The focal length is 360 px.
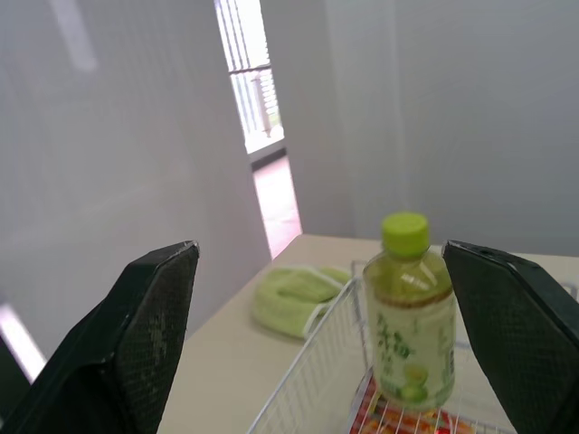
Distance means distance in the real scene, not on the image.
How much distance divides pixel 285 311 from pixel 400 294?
0.386 m

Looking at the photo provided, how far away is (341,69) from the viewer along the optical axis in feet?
2.780

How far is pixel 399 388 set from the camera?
242mm

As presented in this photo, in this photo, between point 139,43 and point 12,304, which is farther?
point 139,43

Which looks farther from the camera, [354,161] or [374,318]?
[354,161]

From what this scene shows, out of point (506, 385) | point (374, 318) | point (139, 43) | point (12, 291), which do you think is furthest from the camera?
point (139, 43)

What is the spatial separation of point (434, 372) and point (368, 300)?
0.065m

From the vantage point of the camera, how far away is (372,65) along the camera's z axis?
2.692 ft

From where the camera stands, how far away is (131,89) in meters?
0.703

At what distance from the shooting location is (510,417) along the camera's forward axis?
7.4 cm

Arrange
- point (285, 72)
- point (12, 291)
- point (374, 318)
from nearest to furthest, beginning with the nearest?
point (374, 318) < point (12, 291) < point (285, 72)

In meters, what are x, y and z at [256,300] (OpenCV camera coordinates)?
(-0.061, 0.145, 0.619)

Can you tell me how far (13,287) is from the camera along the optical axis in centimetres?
54.6

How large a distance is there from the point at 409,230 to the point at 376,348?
0.301ft

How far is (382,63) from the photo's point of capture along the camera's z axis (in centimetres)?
81.2

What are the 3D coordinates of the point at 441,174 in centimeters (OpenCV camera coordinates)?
(35.5, -10.0, 84.5)

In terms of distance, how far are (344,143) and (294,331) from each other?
1.763ft

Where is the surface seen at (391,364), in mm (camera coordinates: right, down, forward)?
(67, 99, 238)

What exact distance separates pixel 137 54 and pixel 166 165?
0.753 feet

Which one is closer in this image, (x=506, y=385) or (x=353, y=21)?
(x=506, y=385)

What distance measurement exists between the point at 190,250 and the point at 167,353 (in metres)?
0.028

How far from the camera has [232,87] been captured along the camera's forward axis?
0.988 meters

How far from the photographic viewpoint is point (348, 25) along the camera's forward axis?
0.809m
